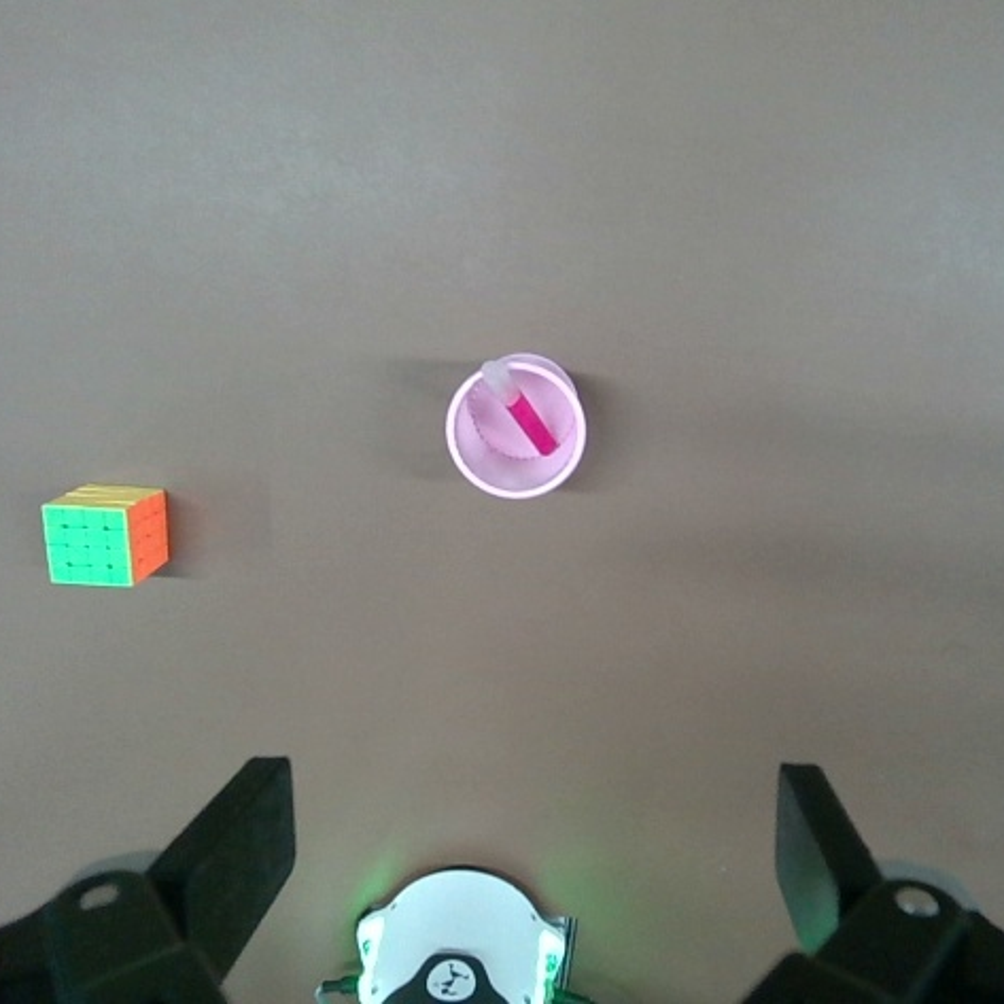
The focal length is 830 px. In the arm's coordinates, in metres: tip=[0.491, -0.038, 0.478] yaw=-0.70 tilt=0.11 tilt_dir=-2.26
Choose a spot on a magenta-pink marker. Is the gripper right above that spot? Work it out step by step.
Magenta-pink marker: at (499, 378)
Going straight down, the gripper lands at: (570, 480)
Error right in the image: about -0.046 m
Error up in the image: about 0.067 m
Image right, in the arm's axes = (cos(yaw), sin(yaw)) = (cos(-0.70), sin(-0.70)) = (0.765, -0.644)
Image up, in the arm's axes = (-sin(yaw), cos(yaw)) = (0.644, 0.765)
Move = error right * image right + error up * image up = -0.046 * (0.765, -0.644) + 0.067 * (0.644, 0.765) = (0.008, 0.081) m
Goal = tip + move = (0.491, -0.038) + (0.008, 0.081) = (0.499, 0.043) m
Distance to move = sqrt(0.008^2 + 0.081^2) = 0.081 m
Lined up (within 0.02 m)? 0.081 >= 0.02, so no
